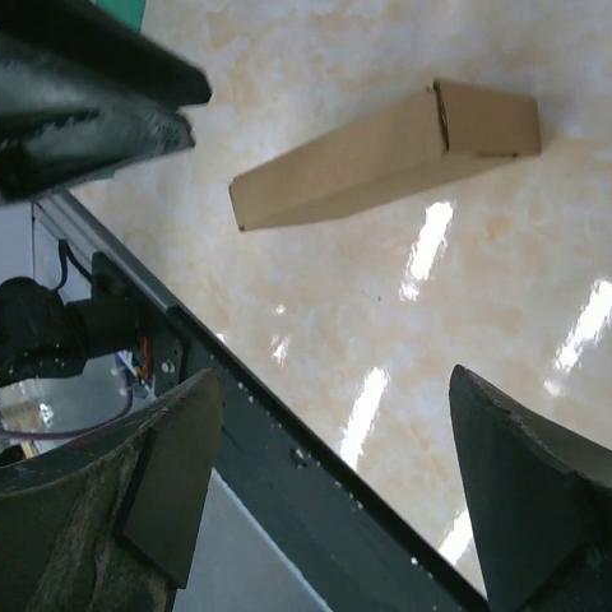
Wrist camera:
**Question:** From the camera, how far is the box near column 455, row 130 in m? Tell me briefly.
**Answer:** The depth is 0.178 m.

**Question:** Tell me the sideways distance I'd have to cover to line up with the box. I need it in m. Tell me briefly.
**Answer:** 0.042 m right to line up with the box.

